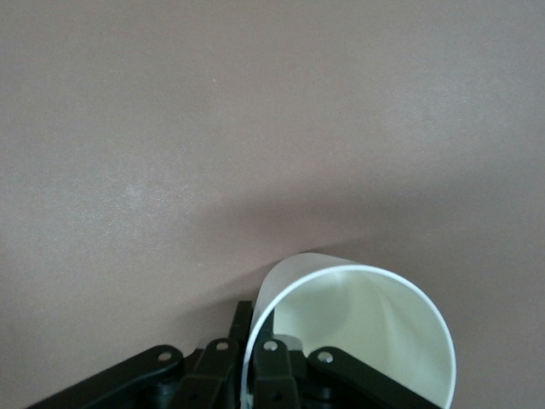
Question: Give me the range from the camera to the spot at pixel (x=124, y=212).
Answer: 19.1 cm

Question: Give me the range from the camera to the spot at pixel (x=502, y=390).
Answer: 21.1 cm

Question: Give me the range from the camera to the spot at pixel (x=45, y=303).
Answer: 18.7 cm

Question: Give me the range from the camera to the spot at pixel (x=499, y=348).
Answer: 21.1 cm

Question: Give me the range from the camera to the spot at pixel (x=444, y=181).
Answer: 20.8 cm

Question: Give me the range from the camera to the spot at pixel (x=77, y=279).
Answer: 18.9 cm

